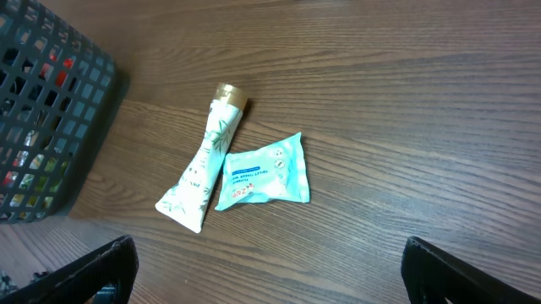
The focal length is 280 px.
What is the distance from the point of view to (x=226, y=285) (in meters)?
0.350

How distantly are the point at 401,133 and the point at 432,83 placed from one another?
67 mm

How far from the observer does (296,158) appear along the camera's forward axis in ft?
1.116

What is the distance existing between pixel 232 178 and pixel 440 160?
246mm

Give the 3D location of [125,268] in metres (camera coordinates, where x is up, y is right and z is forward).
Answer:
(-0.038, -0.046, 0.088)

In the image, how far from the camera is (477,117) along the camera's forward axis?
28.0cm

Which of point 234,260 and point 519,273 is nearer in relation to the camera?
point 519,273

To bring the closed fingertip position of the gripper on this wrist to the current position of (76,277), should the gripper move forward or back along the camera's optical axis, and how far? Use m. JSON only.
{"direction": "back", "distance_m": 0.029}

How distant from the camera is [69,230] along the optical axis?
0.530 metres

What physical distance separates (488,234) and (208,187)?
0.313 metres

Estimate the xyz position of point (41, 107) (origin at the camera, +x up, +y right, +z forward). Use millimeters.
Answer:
(71, -373, 447)

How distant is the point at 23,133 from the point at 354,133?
51.1 cm

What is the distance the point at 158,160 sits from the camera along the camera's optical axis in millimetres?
472

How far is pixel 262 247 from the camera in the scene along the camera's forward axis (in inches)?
13.51

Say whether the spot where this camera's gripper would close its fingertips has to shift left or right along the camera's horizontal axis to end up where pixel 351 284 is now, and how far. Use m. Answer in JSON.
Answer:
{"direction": "right", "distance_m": 0.088}

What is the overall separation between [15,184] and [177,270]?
31.9 cm

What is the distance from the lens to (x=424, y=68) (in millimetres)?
317

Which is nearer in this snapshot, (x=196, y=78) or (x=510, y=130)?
(x=510, y=130)

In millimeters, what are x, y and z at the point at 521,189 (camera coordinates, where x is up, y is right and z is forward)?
(-36, 232, 248)

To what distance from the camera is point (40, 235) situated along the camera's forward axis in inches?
22.36

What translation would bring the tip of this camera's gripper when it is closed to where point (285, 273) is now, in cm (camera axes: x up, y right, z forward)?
(-11.0, 2.1, 22.7)

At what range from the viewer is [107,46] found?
670 mm

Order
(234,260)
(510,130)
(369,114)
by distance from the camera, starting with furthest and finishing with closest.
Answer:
(234,260) > (369,114) > (510,130)

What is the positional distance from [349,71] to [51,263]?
2.107 ft

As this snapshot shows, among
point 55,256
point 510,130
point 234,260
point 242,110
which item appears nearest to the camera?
point 510,130

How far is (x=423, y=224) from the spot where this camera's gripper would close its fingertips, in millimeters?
242
